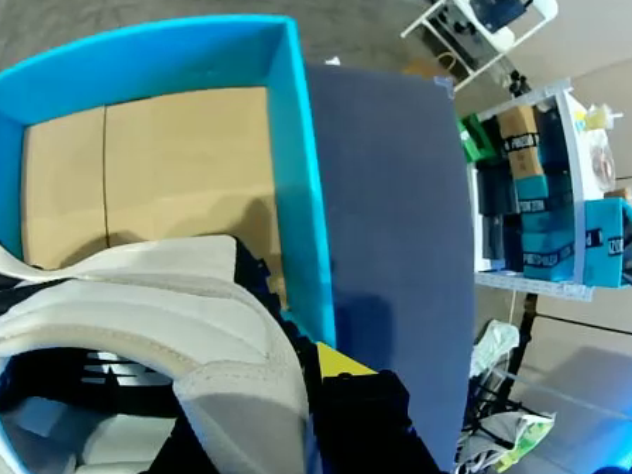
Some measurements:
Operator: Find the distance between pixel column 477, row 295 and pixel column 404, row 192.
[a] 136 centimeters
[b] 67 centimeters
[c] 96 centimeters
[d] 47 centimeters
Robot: a
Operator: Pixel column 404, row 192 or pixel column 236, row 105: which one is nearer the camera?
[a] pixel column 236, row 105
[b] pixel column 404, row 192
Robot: a
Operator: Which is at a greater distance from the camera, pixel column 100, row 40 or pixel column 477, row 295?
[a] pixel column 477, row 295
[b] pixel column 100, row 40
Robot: a
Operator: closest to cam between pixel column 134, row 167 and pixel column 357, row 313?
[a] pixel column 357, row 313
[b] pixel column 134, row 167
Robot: b
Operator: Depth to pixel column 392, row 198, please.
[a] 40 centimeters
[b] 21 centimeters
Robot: a
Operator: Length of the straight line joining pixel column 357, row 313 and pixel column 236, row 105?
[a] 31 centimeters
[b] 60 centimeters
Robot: a
